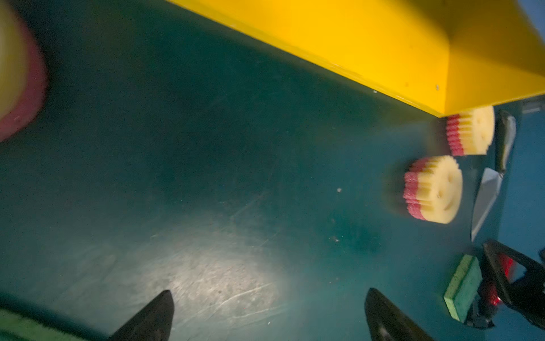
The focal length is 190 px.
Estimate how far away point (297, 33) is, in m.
0.20
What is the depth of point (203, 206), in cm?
17.6
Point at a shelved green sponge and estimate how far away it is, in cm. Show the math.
Location: (466, 280)
Endpoints: (451, 315), (476, 258)
Span in pixels = sqrt((476 - 451)^2 + (315 - 258)^2) = 62 px
True span ≈ 12.9 cm
Distance = focal length * true span / span in pixels = 190 * 12.9 / 62 = 39.5 cm
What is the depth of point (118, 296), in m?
0.15
